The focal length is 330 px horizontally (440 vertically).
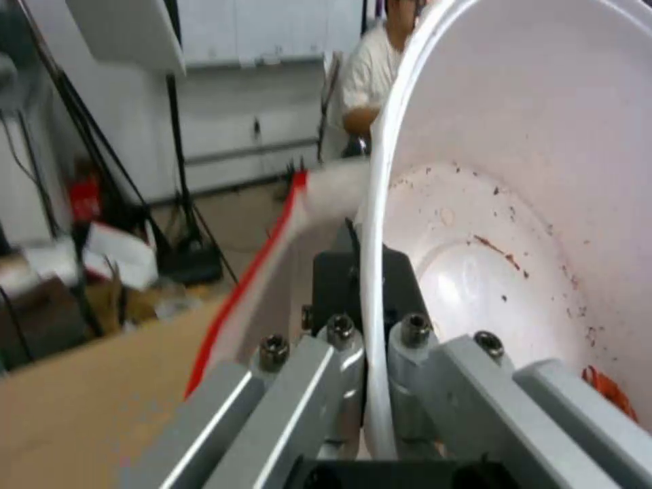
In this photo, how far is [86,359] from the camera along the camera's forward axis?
47.5 cm

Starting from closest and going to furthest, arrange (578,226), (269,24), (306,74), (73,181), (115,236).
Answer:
(578,226) < (115,236) < (73,181) < (269,24) < (306,74)

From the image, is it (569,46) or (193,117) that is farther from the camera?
(193,117)

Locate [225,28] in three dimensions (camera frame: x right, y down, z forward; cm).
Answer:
(-69.5, -113.5, 228.9)

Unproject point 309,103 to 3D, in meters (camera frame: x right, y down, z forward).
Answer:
(-0.147, -0.977, 3.026)

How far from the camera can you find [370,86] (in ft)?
5.891

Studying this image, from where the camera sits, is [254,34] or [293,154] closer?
[254,34]

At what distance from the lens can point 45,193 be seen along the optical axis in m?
1.438

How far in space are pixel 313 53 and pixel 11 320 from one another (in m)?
2.488

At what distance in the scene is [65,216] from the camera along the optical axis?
5.963 feet

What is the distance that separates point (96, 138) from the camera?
2.229 m

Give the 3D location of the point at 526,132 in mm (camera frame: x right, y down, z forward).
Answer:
(137, -58, 223)

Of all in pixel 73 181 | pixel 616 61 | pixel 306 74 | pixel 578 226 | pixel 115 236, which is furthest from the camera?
pixel 306 74

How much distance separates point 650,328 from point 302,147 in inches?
119.73

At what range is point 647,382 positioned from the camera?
19.8 centimetres

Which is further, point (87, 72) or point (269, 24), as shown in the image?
point (269, 24)

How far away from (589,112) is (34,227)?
174.0 centimetres

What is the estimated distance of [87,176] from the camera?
2200 mm

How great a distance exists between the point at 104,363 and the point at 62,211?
1.702 metres

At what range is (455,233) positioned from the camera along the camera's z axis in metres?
0.225

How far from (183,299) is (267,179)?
60.23 inches

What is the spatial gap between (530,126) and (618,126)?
47 mm

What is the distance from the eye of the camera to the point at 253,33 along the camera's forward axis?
2404 mm
